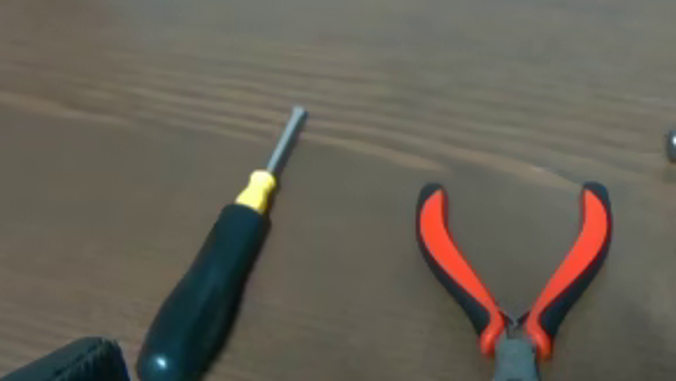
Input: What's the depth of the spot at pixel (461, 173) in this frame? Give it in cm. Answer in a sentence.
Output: The spot at pixel (461, 173) appears at a camera distance of 33.5 cm.
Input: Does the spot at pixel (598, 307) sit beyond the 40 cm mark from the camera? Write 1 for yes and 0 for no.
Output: 0
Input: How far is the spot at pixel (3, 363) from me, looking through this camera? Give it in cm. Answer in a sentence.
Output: In this image, the depth of the spot at pixel (3, 363) is roughly 30.4 cm.
